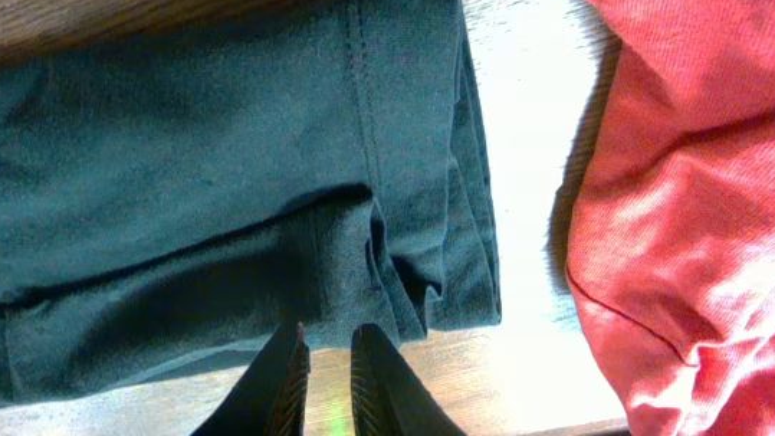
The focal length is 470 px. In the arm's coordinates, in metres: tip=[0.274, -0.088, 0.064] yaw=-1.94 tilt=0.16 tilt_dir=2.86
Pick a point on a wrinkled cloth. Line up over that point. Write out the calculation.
Wrinkled cloth: pixel (154, 196)
Going straight down, the gripper lands at: (326, 179)
Offset right in the image ~ -0.054 m
Offset up in the image ~ -0.006 m
Image right, in the arm's axes = (cos(yaw), sin(yaw)) = (cos(-1.94), sin(-1.94)) = (-0.361, -0.933)
Image up, in the arm's axes = (-sin(yaw), cos(yaw)) = (0.933, -0.361)
Move = offset right * image right + offset up * image up = -0.054 * (-0.361, -0.933) + (-0.006) * (0.933, -0.361) = (0.014, 0.053) m
New position = tip + move = (0.274, -0.088) + (0.014, 0.053) = (0.288, -0.035) m
Length of the move = sqrt(0.014**2 + 0.053**2) = 0.055 m
Lined up to begin with (within 0.02 m)? 0.055 >= 0.02, so no
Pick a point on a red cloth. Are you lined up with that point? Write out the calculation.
Red cloth: pixel (682, 233)
Going straight down, the gripper lands at: (326, 179)
Offset right in the image ~ 0.107 m
Offset up in the image ~ -0.010 m
Image right, in the arm's axes = (cos(yaw), sin(yaw)) = (cos(-1.94), sin(-1.94)) = (-0.361, -0.933)
Image up, in the arm's axes = (-sin(yaw), cos(yaw)) = (0.933, -0.361)
Move = offset right * image right + offset up * image up = 0.107 * (-0.361, -0.933) + (-0.010) * (0.933, -0.361) = (-0.048, -0.096) m
New position = tip + move = (0.274, -0.088) + (-0.048, -0.096) = (0.226, -0.184) m
Length of the move = sqrt((-0.048)**2 + (-0.096)**2) = 0.107 m
Lined up (within 0.02 m)? 0.107 >= 0.02, so no
